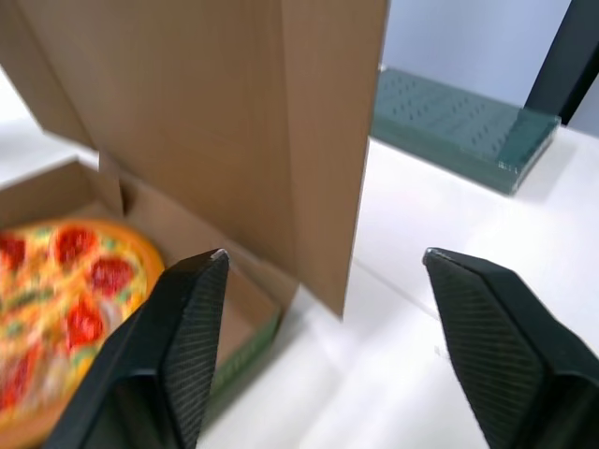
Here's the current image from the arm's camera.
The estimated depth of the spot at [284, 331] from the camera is 238 millimetres.
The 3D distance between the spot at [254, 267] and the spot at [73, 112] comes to 199 millimetres.
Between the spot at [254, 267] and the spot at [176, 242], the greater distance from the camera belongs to the spot at [176, 242].
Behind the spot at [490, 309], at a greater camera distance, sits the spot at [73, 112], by 218 millimetres.
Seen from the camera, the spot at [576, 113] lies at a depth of 685 millimetres.
